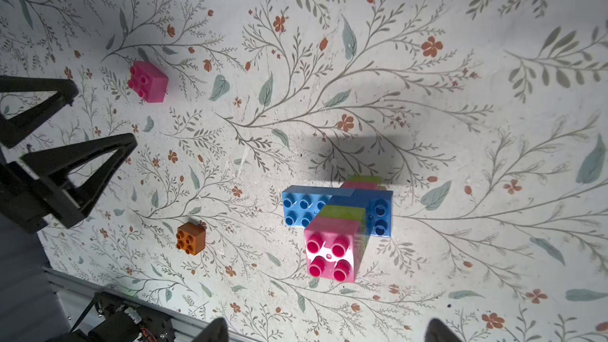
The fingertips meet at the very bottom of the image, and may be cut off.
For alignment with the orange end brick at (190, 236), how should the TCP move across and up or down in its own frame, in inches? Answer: You'd move 7.6 inches to the left and 4.6 inches down.
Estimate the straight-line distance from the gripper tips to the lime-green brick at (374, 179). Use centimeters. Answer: That's about 17.2 centimeters.
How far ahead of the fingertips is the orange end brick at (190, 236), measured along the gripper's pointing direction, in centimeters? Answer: 21.5 centimeters ahead.
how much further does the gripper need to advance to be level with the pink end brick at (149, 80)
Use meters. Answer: Looks like 0.238 meters.
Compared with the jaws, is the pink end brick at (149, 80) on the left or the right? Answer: Looks like left.
